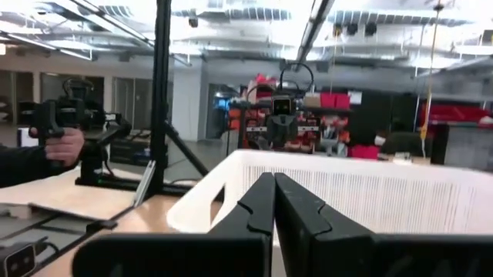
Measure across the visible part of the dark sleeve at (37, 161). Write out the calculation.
Real size ≈ 7.3 cm
Edge pixels: (37, 146), (38, 178)
Apparent size = sqrt((38 - 37)^2 + (178 - 146)^2) = 32 px
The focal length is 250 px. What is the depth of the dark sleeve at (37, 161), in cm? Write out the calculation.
Depth = focal length * real size / apparent size = 250 * 7.3 / 32 = 57.0 cm
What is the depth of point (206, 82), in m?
4.86
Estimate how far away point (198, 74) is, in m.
4.86
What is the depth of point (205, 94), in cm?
487.3
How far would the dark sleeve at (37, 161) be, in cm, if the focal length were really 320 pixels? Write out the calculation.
Depth = focal length * real size / apparent size = 320 * 7.3 / 32 = 73.0 cm
